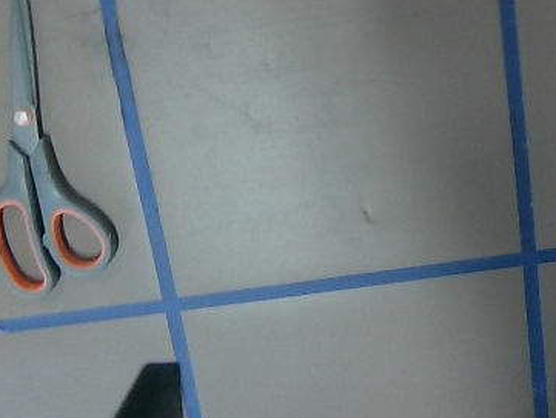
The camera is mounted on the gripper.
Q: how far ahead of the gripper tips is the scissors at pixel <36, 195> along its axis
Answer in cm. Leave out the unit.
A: 30
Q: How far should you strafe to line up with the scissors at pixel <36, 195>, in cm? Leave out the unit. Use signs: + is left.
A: +21
